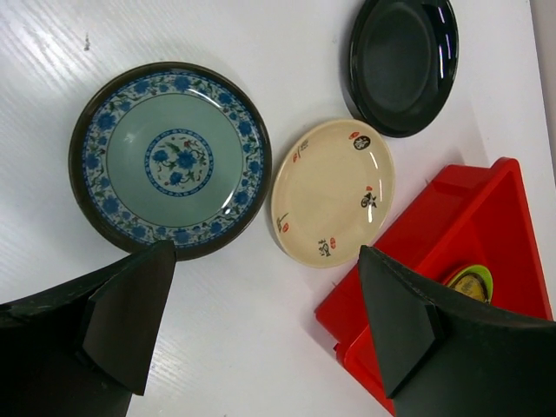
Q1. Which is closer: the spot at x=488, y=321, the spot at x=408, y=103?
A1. Of the spot at x=408, y=103 and the spot at x=488, y=321, the one nearer the lens is the spot at x=488, y=321.

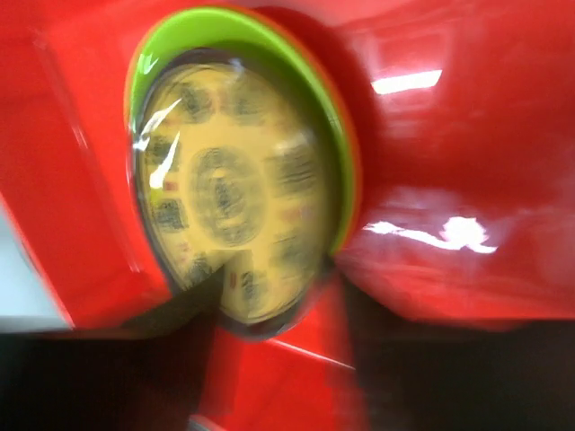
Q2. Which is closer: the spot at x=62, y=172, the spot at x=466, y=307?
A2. Of the spot at x=466, y=307 and the spot at x=62, y=172, the one nearer the lens is the spot at x=466, y=307.

